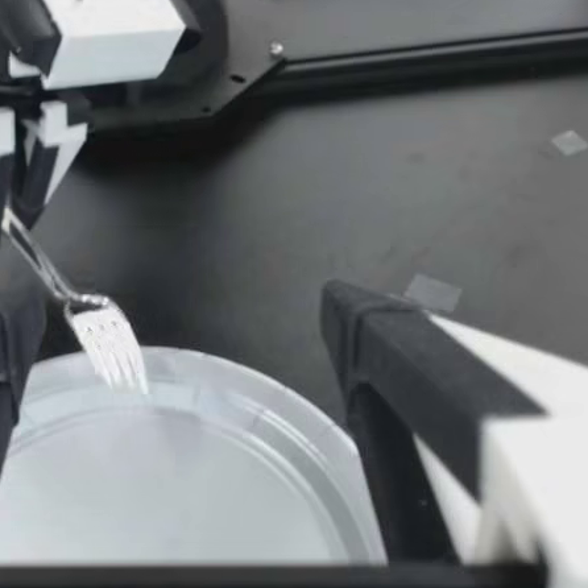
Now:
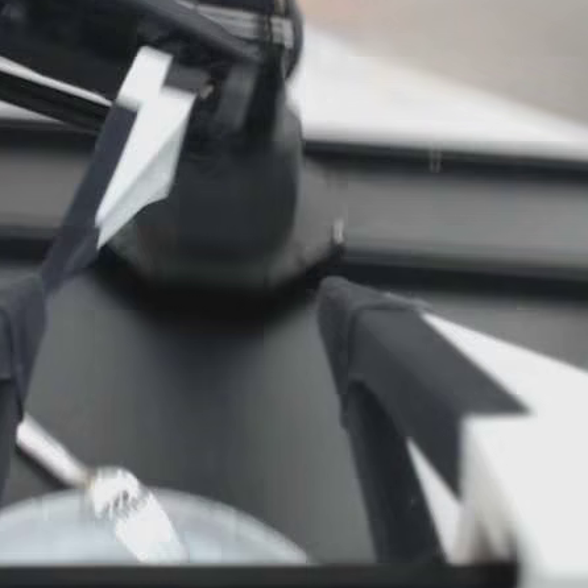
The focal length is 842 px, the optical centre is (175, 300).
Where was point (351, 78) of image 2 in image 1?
out of view
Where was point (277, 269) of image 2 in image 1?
[217, 96]
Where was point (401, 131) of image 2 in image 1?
out of view
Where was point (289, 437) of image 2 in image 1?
[253, 265]
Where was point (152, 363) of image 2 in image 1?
[105, 216]
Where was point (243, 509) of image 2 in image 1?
[215, 345]
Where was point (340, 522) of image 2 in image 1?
[313, 340]
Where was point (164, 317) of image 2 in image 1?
[110, 167]
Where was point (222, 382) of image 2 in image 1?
[178, 223]
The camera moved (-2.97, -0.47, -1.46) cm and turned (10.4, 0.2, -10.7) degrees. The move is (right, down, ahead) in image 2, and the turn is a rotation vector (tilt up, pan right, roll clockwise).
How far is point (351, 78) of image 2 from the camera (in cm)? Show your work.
Same point in image 1: out of view, so can't triangulate
Estimated depth ≈ 90.0 cm
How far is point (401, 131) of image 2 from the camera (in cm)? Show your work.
Same point in image 1: out of view, so can't triangulate
Estimated depth ≈ 82.1 cm
